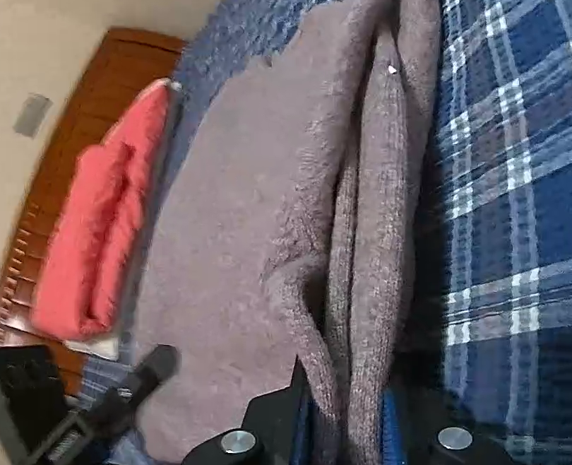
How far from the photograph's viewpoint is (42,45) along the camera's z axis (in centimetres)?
142.4

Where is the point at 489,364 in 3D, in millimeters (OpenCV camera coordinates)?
(55, 36, 106)

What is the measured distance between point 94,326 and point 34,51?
1.26 m

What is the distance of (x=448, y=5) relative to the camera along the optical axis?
0.571 feet

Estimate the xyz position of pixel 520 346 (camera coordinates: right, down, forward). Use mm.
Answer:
(61, 30, 99)

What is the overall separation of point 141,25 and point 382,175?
1.73 metres

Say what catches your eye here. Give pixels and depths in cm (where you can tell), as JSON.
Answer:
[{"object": "garment", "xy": [267, 199]}, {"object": "wooden headboard", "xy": [92, 94], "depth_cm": 142.3}, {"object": "red folded cloth", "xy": [102, 215], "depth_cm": 85.3}]

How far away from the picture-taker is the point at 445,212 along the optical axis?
0.14 metres

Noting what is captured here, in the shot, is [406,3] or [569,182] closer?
[569,182]

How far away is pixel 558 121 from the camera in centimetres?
10.6

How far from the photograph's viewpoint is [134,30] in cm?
155.3

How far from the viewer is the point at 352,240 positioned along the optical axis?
13.4 centimetres

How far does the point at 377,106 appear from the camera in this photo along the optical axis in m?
0.15

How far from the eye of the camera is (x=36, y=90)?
54.20 inches

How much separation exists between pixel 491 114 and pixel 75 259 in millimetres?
848

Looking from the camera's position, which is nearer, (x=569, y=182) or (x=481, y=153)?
(x=569, y=182)

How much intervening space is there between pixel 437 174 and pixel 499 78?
0.04 meters

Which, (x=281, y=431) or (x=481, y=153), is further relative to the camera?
(x=481, y=153)
